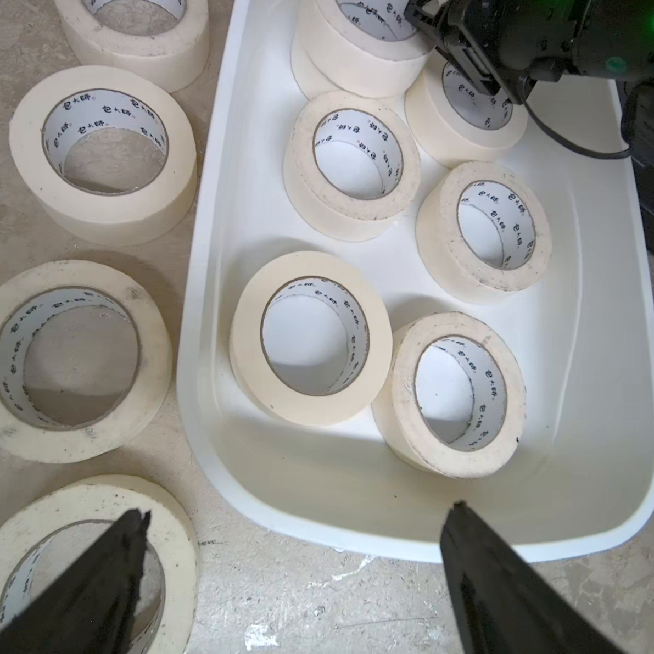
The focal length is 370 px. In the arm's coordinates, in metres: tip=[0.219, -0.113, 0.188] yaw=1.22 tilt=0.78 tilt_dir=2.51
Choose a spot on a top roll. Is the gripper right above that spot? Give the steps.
Top roll: at (166, 58)
Spot straight below the gripper: (254, 484)
Gap right in the image ≈ -0.071 m
Gap up in the image ≈ 0.283 m
Image right, in the arm's axes = (cos(yaw), sin(yaw)) = (cos(1.22), sin(1.22)) = (0.344, 0.939)
Image up, in the arm's axes = (-sin(yaw), cos(yaw)) = (-0.939, 0.344)
Move = gap right × image right + gap up × image up = -0.071 × (0.344, 0.939) + 0.283 × (-0.939, 0.344) = (-0.290, 0.031) m
Target = tip + move = (0.219, -0.113) + (-0.290, 0.031) = (-0.071, -0.082) m
Distance to move = √((-0.290)² + 0.031²) = 0.292 m
Lined up (within 0.02 m)? 0.292 ≥ 0.02, so no
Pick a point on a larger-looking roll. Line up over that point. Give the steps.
Larger-looking roll: at (56, 527)
Spot straight below the gripper: (254, 484)
Gap right in the image ≈ -0.099 m
Gap up in the image ≈ -0.022 m
Image right, in the arm's axes = (cos(yaw), sin(yaw)) = (cos(1.22), sin(1.22)) = (0.344, 0.939)
Image up, in the arm's axes = (-sin(yaw), cos(yaw)) = (-0.939, 0.344)
Move = gap right × image right + gap up × image up = -0.099 × (0.344, 0.939) + (-0.022) × (-0.939, 0.344) = (-0.013, -0.101) m
Target = tip + move = (0.219, -0.113) + (-0.013, -0.101) = (0.206, -0.214) m
Distance to move = √((-0.013)² + (-0.101)²) = 0.102 m
Lined up to begin with (within 0.02 m)? 0.102 ≥ 0.02, so no
